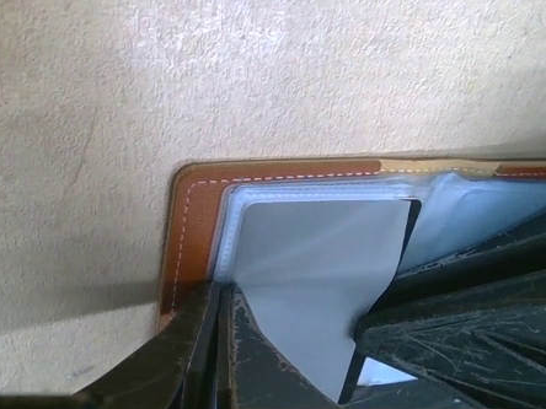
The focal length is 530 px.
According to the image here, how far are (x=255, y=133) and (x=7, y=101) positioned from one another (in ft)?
0.178

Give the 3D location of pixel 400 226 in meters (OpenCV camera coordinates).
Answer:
(0.038, 0.007, 0.159)

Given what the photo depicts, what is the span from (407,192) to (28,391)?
0.403 ft

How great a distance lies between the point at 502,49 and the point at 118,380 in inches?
5.01

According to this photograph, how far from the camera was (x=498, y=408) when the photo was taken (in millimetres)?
165

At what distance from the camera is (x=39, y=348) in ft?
0.457

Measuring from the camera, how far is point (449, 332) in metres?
0.157

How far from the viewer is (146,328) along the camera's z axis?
0.499ft

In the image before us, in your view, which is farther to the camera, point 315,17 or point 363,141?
point 363,141

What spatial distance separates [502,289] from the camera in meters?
0.151

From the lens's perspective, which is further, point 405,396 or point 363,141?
point 405,396

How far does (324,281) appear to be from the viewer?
160mm

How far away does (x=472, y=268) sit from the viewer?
0.165 m

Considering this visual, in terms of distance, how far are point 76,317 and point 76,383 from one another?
0.029 m

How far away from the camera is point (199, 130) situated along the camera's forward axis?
0.395ft

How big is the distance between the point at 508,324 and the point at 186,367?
104mm

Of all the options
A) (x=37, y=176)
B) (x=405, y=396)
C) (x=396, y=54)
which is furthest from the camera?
(x=405, y=396)

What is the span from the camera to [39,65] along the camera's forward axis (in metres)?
0.097

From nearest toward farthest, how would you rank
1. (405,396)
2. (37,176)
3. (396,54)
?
1. (37,176)
2. (396,54)
3. (405,396)

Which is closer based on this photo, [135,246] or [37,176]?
[37,176]

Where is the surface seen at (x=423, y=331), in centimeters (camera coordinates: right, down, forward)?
(4.5, 3.8, 15.9)

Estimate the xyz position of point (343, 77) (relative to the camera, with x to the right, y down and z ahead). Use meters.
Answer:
(0.017, -0.030, 0.128)

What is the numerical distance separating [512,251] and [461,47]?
0.064m
